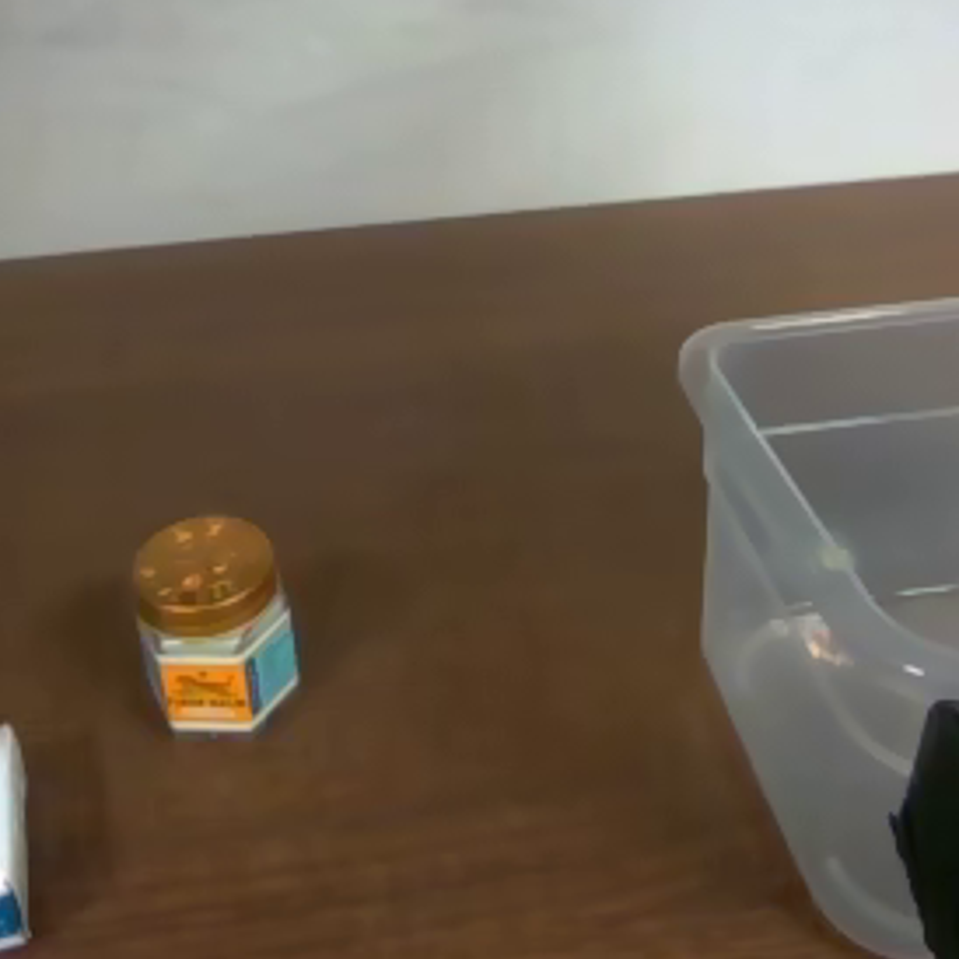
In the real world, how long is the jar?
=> 5.8 cm
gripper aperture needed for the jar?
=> 3.9 cm
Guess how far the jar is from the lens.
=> 29.8 cm
